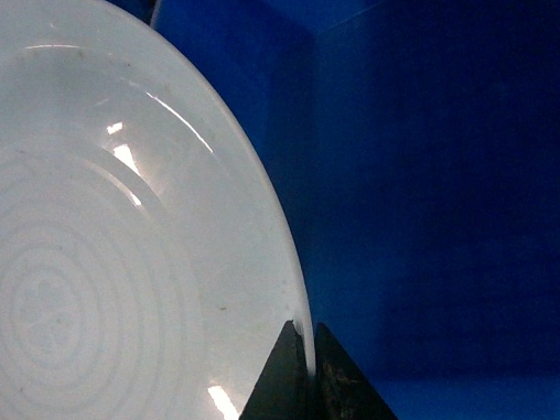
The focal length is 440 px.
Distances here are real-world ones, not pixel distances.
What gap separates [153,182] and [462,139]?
312mm

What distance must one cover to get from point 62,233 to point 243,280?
0.205ft

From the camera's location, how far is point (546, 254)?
29.7cm

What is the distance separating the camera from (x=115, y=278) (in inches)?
4.85

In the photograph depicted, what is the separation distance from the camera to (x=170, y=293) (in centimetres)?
11.8

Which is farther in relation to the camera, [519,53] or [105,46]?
[519,53]

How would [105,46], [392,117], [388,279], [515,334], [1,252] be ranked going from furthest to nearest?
1. [392,117]
2. [388,279]
3. [515,334]
4. [1,252]
5. [105,46]

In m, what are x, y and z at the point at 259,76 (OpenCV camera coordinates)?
(-0.024, -0.153, 0.515)

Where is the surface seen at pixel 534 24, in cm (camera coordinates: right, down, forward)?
(21.1, -15.4, 38.3)

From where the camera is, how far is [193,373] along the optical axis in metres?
0.12

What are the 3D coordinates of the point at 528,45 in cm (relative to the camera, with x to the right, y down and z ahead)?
(20.0, -13.2, 37.0)

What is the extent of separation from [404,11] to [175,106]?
43.0cm

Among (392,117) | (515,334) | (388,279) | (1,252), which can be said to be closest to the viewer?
(1,252)

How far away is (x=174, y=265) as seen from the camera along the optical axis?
0.12 m

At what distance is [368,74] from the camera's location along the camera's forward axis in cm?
45.1

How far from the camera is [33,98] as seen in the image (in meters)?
0.13

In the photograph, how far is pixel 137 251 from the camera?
121mm

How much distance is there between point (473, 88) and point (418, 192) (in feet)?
0.31

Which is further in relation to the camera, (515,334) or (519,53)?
(519,53)

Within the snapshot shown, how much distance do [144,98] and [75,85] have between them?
25 millimetres

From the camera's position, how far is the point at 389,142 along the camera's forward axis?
1.376 feet

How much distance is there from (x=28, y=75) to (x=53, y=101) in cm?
1.1

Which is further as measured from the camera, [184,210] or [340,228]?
[340,228]
